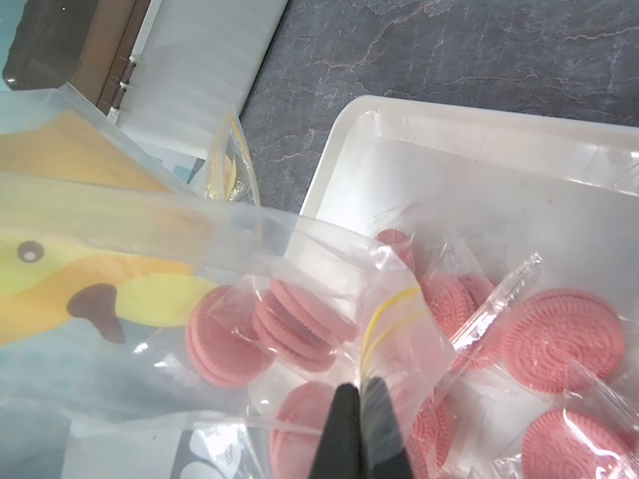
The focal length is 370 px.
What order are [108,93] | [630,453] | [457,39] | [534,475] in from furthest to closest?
[108,93], [457,39], [534,475], [630,453]

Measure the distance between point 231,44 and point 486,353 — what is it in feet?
1.352

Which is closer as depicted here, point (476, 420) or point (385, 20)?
point (476, 420)

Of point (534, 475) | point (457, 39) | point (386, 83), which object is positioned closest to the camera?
point (534, 475)

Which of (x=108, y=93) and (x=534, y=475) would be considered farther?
(x=108, y=93)

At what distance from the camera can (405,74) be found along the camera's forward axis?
0.265 metres

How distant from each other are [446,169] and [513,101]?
52 mm

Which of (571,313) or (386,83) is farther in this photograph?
(386,83)

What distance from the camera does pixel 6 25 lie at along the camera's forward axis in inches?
18.51

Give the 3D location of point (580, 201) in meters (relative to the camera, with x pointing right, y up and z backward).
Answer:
(0.121, 0.016, -0.156)

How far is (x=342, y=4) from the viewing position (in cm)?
35.3

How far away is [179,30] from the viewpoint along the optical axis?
1.286ft

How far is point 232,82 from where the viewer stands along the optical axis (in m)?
0.449

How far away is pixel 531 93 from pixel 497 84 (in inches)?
0.90

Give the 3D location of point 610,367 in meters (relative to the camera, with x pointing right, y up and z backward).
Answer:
(0.106, -0.043, -0.128)

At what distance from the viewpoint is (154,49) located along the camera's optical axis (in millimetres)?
388

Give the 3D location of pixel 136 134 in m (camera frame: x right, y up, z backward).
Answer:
(-0.202, 0.111, -0.421)

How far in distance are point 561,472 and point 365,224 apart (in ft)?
0.546

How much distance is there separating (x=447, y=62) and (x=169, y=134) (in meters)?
0.333

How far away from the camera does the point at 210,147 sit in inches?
18.67

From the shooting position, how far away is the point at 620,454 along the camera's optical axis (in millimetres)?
115

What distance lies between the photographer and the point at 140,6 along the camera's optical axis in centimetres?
37.0

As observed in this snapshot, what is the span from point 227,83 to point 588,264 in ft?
1.374
